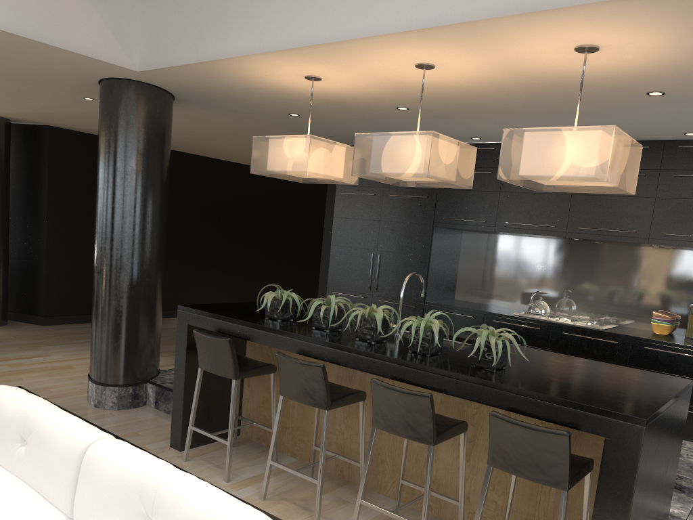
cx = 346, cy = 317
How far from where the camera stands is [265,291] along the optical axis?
11688 mm

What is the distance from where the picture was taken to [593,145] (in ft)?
9.11

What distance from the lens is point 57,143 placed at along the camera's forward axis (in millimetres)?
8135

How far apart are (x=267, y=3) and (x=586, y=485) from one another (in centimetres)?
325

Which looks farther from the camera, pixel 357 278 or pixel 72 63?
pixel 357 278

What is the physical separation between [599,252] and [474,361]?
3.64m

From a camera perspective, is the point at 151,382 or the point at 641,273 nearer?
the point at 151,382

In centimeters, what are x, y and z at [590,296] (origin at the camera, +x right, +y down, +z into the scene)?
(253, -21, 618)

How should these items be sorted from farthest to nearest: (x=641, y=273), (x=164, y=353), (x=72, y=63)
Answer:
(x=164, y=353), (x=641, y=273), (x=72, y=63)

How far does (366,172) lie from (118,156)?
93.8 inches

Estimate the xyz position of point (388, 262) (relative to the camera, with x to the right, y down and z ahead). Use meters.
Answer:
(0.48, -0.63, 6.88)

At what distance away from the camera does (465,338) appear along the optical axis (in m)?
4.06

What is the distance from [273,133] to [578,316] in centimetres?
392

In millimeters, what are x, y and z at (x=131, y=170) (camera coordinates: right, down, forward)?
(-1755, -1200, 4881)

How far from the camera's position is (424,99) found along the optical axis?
14.7 ft

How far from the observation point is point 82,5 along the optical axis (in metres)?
4.08

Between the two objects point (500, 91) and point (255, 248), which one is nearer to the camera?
point (500, 91)

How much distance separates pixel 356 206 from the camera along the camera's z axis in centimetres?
712

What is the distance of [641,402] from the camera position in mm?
2704

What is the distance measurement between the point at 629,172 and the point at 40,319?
7.88 metres

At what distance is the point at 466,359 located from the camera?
10.8ft

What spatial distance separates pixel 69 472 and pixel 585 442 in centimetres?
248

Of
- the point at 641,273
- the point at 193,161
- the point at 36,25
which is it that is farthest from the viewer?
the point at 193,161
